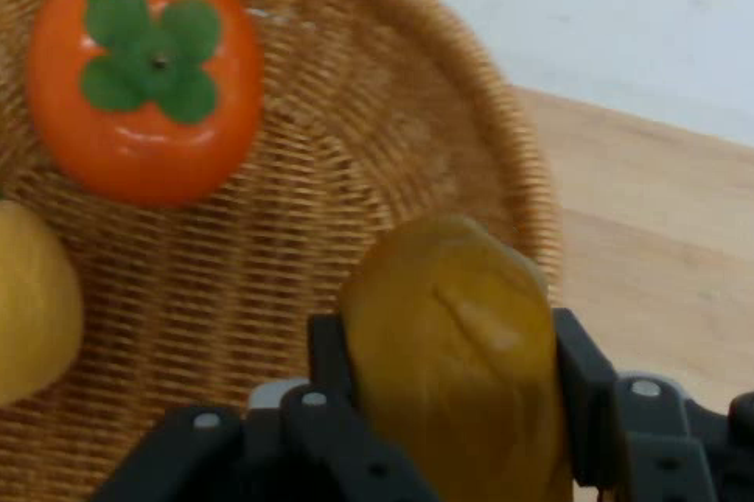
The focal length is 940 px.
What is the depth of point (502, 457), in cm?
16.5
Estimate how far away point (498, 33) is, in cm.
41.0
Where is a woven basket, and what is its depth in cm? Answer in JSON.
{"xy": [394, 122], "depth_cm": 36.2}
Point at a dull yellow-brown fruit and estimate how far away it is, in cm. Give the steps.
Location: (446, 313)
Edge pixels: (356, 376), (554, 353)
Span in the image = √((554 - 356)² + (376 - 353)²) = 199 px
Real span ≈ 3.6 cm
Depth = focal length · real span / span in the image = 940 · 3.6 / 199 = 17.0 cm
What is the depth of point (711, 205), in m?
0.37
